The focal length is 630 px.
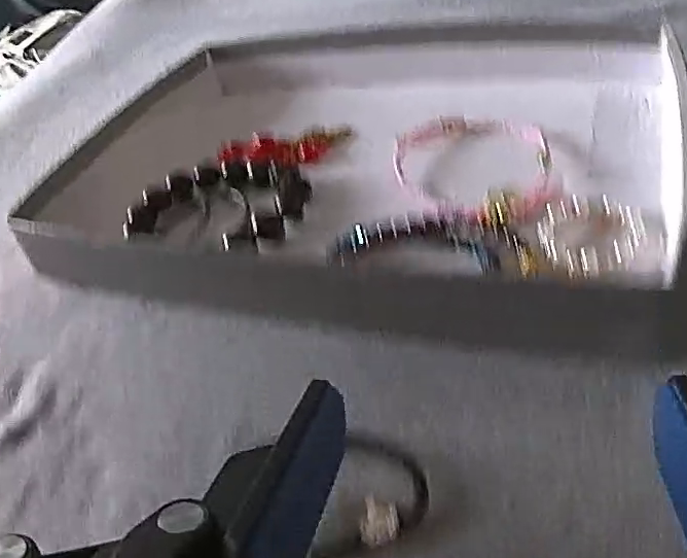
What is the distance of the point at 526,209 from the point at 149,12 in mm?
547

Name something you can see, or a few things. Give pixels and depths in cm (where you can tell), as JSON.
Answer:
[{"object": "pink bangle", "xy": [476, 161]}, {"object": "silver charm", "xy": [378, 506], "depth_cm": 16.8}, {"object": "black bead bracelet", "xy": [208, 190]}, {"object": "shallow white tray", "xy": [682, 140], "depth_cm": 19.9}, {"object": "dark blue bracelet", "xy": [409, 243]}]

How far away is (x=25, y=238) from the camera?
278 mm

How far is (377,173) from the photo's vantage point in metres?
0.294

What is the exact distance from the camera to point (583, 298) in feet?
0.544

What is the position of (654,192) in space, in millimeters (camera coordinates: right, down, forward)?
(124, -35, 231)

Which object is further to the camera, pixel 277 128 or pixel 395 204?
pixel 277 128

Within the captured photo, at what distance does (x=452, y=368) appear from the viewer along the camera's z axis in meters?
0.199

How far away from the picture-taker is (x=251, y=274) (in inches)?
8.53

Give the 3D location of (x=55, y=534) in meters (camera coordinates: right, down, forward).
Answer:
(-0.102, 0.085, 0.187)

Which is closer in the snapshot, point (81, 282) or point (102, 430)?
point (102, 430)

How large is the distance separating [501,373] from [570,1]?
0.354m

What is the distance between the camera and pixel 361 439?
0.618ft

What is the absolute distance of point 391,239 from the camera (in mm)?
245

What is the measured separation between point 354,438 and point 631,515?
0.276 ft

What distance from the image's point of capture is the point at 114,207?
341 millimetres

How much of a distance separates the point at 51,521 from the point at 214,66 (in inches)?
12.15

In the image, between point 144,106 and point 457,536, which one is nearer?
point 457,536
